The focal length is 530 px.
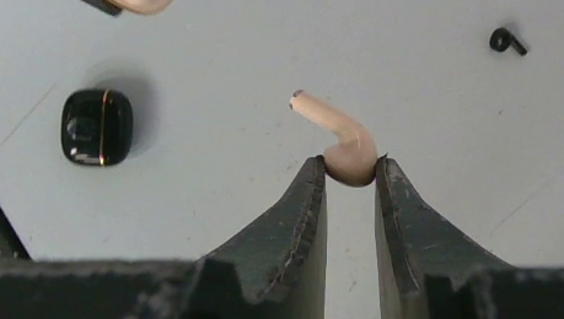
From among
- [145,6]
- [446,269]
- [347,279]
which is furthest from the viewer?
[347,279]

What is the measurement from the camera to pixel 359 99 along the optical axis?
38.2cm

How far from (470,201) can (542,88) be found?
4.05 inches

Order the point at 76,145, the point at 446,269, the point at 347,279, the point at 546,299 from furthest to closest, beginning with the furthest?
1. the point at 347,279
2. the point at 76,145
3. the point at 446,269
4. the point at 546,299

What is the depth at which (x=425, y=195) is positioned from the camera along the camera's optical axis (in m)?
0.39

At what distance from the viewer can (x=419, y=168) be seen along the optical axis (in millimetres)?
386

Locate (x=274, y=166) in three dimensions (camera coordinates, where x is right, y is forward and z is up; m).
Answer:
(-0.004, 0.389, -0.004)

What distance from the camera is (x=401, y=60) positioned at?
379 mm

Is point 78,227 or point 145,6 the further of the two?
point 78,227

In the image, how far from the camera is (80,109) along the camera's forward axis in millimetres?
367

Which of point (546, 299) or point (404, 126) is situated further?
point (404, 126)

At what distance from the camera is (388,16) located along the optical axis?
0.38 m

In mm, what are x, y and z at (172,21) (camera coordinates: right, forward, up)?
(-77, 381, 99)

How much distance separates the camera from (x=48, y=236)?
39.8cm

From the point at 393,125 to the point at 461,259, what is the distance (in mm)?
314

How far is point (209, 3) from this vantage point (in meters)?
0.38

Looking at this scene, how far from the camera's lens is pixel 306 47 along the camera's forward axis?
0.38 m

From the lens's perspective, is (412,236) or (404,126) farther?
(404,126)

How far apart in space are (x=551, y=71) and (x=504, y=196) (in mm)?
102

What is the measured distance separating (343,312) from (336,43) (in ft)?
0.65

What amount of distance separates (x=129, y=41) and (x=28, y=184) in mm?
121

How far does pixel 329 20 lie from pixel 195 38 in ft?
0.32

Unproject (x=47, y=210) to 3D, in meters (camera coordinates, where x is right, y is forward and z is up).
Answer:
(-0.161, 0.396, -0.034)
